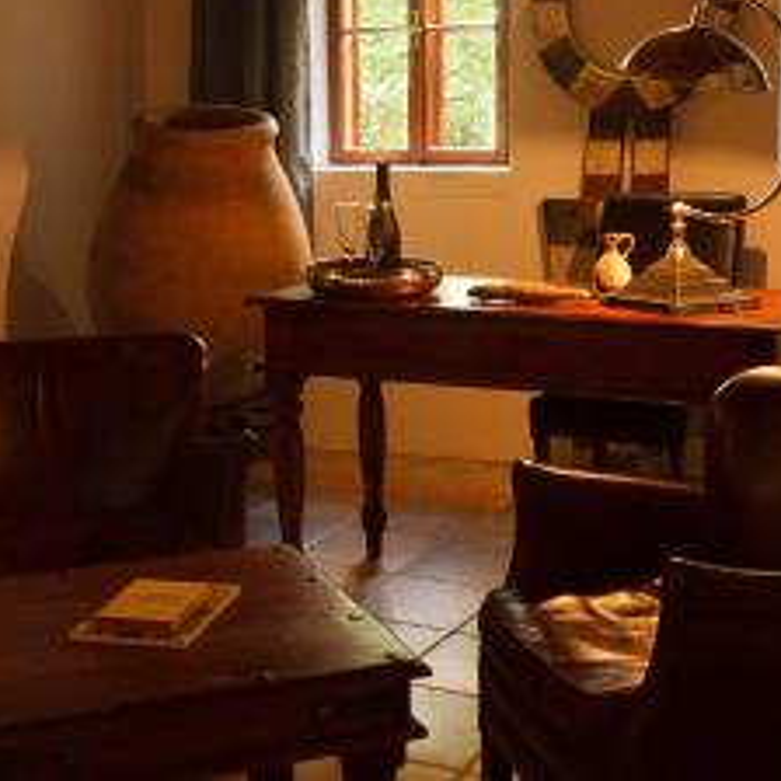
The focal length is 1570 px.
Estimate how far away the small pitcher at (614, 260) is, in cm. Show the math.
Opposite edges: (615, 232), (611, 294)
Actual span ≈ 14.8 cm
Span in pixels = √((615 - 611)² + (294 - 232)²) = 62 px
Depth = focal length × actual span / span in pixels = 1570 × 14.8 / 62 = 374.8 cm
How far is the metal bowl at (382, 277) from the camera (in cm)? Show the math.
Opposite edges: (307, 277), (441, 277)
Actual span ≈ 33.4 cm
Span in pixels = 441 - 307 = 134 px
Depth = focal length × actual span / span in pixels = 1570 × 33.4 / 134 = 391.3 cm
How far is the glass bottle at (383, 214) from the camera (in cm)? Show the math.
Opposite edges: (383, 160), (383, 268)
Actual span ≈ 27.4 cm
Span in pixels = 268 - 160 = 108 px
Depth = focal length × actual span / span in pixels = 1570 × 27.4 / 108 = 398.3 cm
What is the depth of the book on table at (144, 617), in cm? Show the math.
Opposite edges: (70, 638), (240, 587)
Actual span ≈ 24.9 cm
Span in pixels = √((240 - 70)² + (638 - 587)²) = 177 px
Depth = focal length × actual span / span in pixels = 1570 × 24.9 / 177 = 220.9 cm
